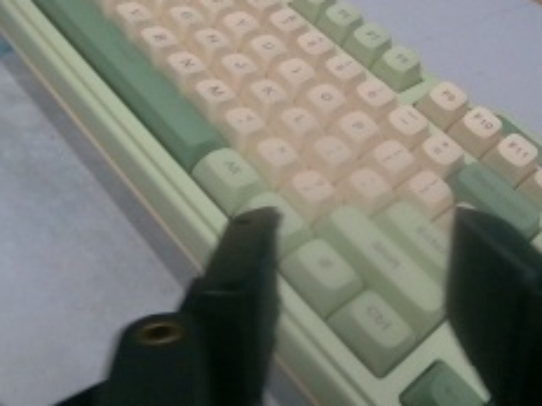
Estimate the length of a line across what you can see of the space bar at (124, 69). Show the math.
True size ≈ 1.7 cm
Edge pixels: (110, 83), (141, 55)
Size in pixels = √((141 - 110)² + (83 - 55)²) = 42 px
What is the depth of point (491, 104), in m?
0.30
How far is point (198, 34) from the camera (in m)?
0.21
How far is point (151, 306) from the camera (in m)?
0.17
